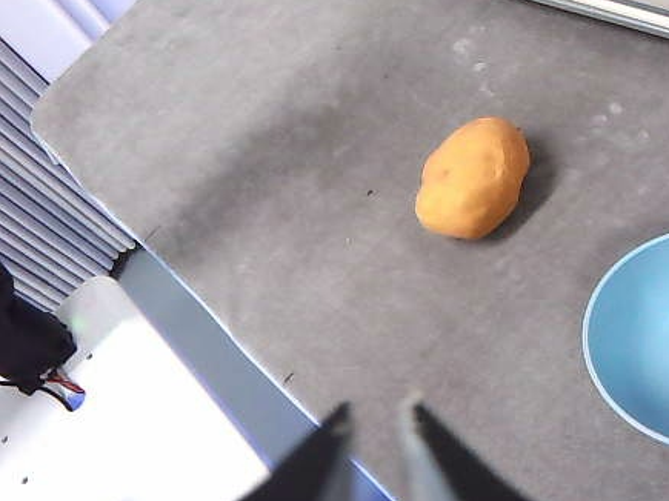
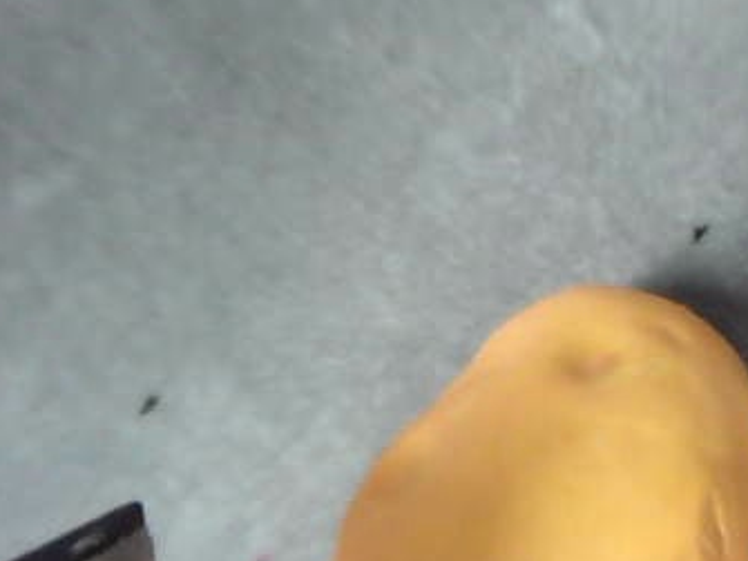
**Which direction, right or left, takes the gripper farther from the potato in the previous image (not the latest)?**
left

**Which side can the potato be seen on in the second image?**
right

